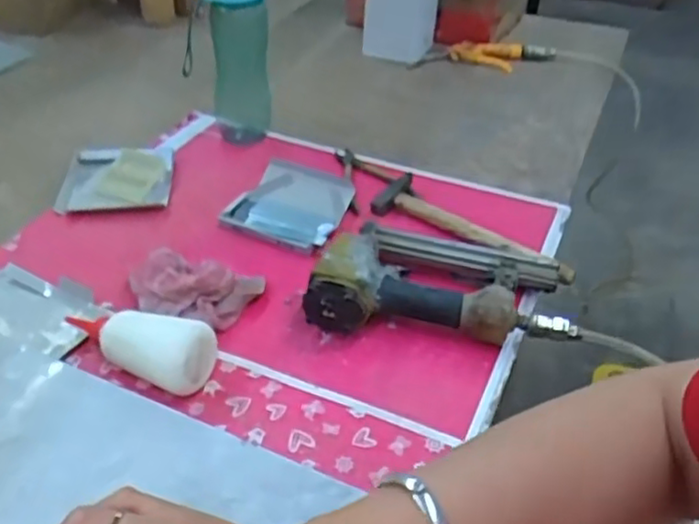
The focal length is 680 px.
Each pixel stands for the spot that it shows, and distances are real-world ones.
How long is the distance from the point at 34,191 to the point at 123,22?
1.832ft

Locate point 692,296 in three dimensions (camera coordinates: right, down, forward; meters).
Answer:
(0.874, 0.088, 1.800)

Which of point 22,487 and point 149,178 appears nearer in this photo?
point 22,487

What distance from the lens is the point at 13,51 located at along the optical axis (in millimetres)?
1190

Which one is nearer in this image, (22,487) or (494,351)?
(22,487)

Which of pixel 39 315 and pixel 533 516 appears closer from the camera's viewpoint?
pixel 533 516

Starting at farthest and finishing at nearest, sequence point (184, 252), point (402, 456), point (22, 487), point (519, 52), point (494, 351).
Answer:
point (519, 52) > point (184, 252) > point (494, 351) > point (402, 456) > point (22, 487)

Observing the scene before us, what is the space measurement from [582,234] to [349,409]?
4.681ft

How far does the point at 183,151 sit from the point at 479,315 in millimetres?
508

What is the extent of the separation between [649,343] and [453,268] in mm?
1318

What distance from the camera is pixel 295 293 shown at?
719mm

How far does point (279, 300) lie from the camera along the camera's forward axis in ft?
2.34

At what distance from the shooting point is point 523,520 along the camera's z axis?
13.93 inches

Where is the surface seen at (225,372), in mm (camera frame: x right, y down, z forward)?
(-113, 101, 622)

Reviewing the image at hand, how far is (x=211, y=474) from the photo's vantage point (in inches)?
20.22

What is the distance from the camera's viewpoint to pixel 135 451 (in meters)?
0.52

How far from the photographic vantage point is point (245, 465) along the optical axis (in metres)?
0.52

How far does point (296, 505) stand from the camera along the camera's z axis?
498 mm

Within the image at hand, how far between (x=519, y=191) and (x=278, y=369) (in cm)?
44.6

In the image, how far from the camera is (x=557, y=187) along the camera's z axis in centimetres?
92.7

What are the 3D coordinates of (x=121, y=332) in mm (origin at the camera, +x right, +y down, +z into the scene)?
(-200, 62, 590)

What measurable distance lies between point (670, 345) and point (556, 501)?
1.65 metres

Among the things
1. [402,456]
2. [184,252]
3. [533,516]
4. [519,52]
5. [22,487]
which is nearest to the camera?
[533,516]
